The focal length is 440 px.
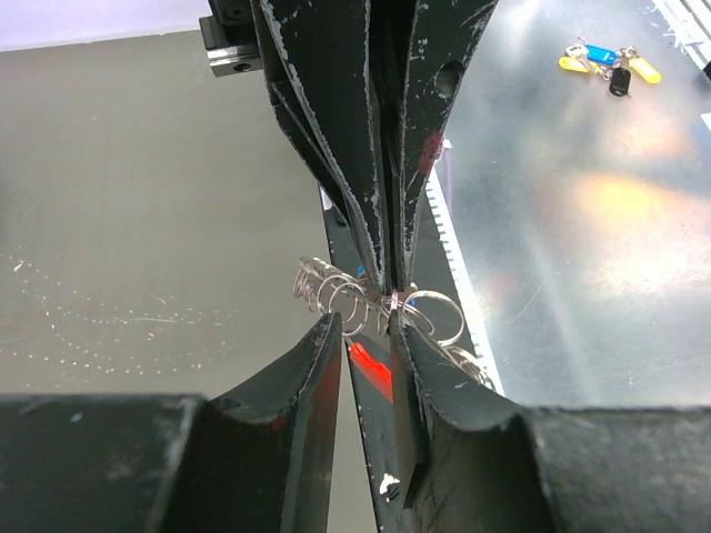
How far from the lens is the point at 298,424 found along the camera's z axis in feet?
0.204

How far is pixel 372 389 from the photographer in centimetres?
38.4

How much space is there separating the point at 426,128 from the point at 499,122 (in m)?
0.448

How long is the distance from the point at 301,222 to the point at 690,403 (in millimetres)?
399

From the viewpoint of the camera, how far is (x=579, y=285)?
1.397ft

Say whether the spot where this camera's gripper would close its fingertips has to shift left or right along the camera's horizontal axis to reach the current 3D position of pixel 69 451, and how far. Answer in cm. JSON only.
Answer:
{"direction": "left", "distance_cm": 2.3}

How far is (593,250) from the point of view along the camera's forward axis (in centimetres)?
44.2

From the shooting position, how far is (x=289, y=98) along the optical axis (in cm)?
13.3

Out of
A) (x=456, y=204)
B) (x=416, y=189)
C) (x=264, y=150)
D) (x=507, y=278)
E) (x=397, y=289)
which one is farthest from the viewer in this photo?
(x=264, y=150)

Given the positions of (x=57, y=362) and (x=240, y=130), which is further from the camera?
(x=240, y=130)

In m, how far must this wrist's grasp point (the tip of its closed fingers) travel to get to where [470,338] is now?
0.276

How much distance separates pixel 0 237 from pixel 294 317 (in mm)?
323

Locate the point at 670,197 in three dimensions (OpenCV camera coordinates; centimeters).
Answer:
(33.9, -7.7, 47.1)

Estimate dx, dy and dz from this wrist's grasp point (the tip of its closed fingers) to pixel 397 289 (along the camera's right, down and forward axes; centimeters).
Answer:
(1.2, -1.1, 0.8)

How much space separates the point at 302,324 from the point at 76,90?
16.70 inches

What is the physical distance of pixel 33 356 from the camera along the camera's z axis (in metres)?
0.394

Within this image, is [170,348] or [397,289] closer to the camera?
[397,289]

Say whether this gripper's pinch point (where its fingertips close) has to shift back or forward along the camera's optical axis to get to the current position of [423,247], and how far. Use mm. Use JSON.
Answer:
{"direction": "forward", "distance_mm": 292}

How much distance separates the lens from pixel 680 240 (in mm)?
448

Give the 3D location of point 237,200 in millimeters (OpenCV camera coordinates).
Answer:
(-134, -72, 468)

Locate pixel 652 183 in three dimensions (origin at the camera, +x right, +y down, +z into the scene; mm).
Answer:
(325, -93, 478)

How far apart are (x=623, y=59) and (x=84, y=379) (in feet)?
2.340

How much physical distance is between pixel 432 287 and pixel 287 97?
1.023 feet

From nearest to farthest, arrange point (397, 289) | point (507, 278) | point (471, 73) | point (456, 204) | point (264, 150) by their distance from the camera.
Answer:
point (397, 289) < point (507, 278) < point (456, 204) < point (264, 150) < point (471, 73)

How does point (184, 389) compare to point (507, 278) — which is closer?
point (184, 389)

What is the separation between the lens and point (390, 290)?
0.507 feet

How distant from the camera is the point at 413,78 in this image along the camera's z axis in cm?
10.0
